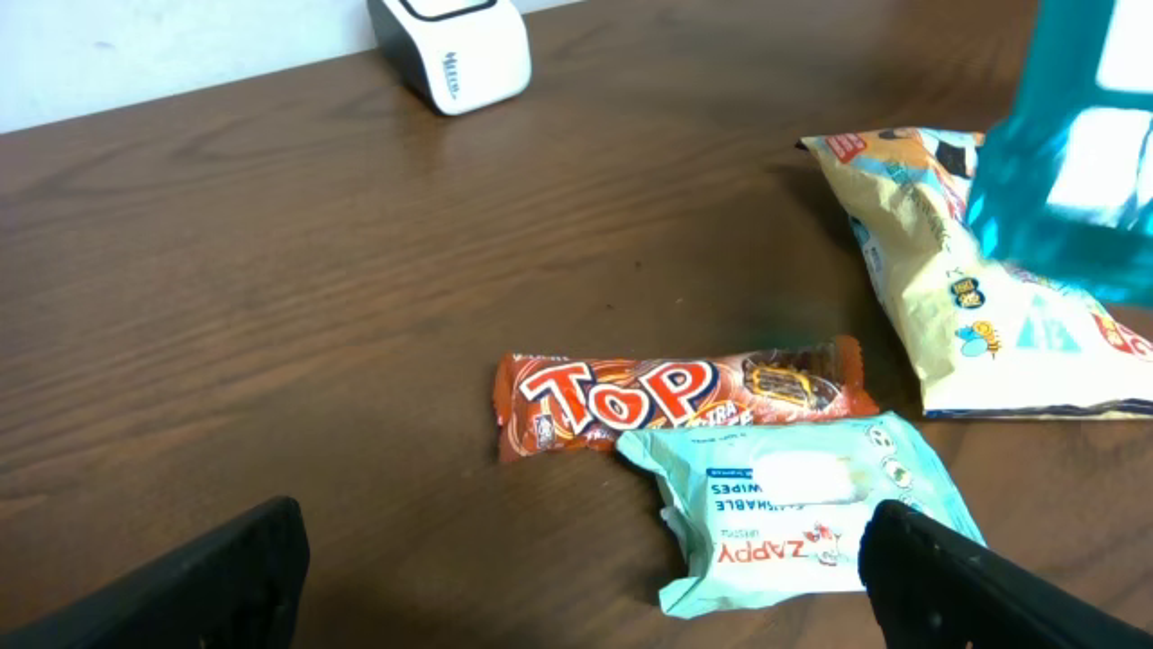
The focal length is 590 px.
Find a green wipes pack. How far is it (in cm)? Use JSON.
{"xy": [775, 489], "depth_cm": 21.0}
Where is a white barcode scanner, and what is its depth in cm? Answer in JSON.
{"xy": [454, 42], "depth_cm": 41.2}
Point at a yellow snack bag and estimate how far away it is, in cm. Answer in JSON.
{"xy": [1018, 348], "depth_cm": 24.4}
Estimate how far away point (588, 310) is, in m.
0.314
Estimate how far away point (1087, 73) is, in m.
0.135
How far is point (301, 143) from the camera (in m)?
0.417
